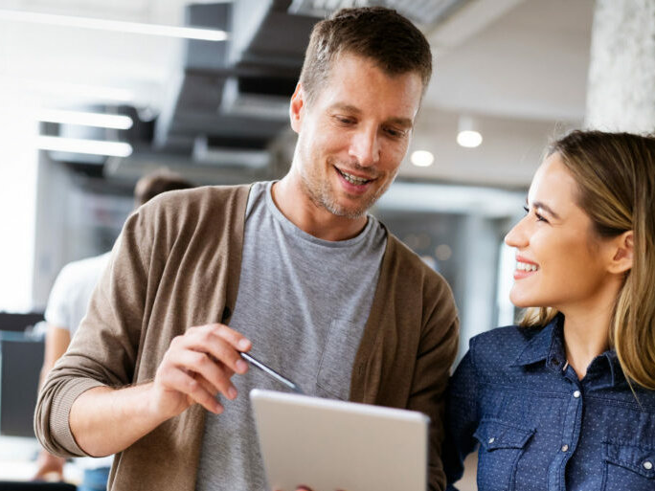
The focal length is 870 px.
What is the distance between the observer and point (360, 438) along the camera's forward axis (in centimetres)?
116

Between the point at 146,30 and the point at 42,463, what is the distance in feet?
7.89

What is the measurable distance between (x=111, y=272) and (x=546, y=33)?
17.2 ft

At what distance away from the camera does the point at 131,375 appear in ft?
5.05

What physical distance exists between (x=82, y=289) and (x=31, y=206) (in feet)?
35.3

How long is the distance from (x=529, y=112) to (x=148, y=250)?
785 cm

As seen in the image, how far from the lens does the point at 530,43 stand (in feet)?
20.9

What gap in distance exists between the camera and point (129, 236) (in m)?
1.54

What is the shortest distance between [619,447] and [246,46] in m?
3.80

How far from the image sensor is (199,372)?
1220mm

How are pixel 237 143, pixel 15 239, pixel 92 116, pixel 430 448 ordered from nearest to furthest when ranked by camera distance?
pixel 430 448, pixel 92 116, pixel 237 143, pixel 15 239

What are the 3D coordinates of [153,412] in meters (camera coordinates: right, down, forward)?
(-0.25, 0.25, 1.27)

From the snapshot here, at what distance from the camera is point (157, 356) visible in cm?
148

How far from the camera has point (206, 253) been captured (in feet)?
5.06

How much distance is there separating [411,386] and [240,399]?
354mm

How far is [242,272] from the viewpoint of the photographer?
1553 millimetres

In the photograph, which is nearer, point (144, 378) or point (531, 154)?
point (144, 378)

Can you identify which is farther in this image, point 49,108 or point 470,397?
point 49,108

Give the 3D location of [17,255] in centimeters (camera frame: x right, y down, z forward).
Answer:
(-466, 14, 1306)

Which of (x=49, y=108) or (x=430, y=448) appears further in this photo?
(x=49, y=108)

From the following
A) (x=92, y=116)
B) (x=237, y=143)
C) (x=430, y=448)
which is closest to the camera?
(x=430, y=448)

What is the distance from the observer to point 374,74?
4.90ft

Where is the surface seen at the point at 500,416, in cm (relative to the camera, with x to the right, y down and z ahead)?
(32, 32, 163)
